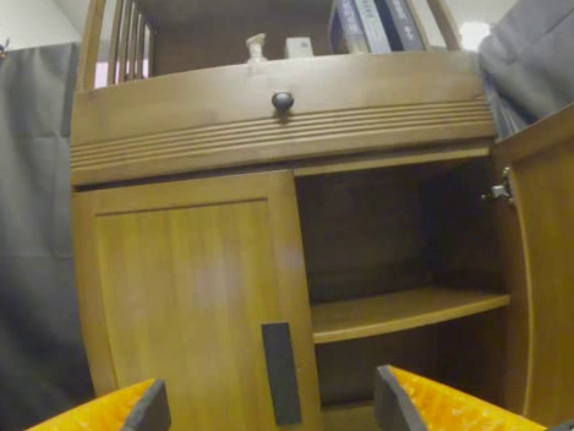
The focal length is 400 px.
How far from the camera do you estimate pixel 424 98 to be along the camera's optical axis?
1.631 feet

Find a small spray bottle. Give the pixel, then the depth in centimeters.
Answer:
(255, 50), 78.1 centimeters

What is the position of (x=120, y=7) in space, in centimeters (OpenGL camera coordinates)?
(-35.4, 50.1, -67.3)

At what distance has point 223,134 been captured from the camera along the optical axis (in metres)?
0.483

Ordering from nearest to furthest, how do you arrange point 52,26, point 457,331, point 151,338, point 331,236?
point 151,338 → point 457,331 → point 331,236 → point 52,26

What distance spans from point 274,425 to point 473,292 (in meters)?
0.372

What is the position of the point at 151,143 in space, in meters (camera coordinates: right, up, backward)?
(-0.176, 0.104, -0.479)

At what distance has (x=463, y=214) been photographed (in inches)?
24.70

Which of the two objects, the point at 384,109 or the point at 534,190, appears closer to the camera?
the point at 534,190

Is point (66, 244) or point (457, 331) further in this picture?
point (66, 244)

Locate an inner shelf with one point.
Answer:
[406, 309]

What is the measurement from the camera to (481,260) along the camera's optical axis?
577 mm

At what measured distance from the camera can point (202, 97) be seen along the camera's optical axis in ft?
1.614

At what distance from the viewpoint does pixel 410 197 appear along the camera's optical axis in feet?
2.700

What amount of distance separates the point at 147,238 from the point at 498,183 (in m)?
0.480

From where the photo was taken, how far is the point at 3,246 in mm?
921

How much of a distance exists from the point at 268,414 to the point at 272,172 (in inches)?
14.06

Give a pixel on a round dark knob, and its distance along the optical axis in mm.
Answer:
(283, 102), 471 mm

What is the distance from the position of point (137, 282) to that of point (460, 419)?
42.8 centimetres

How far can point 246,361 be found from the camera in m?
0.455
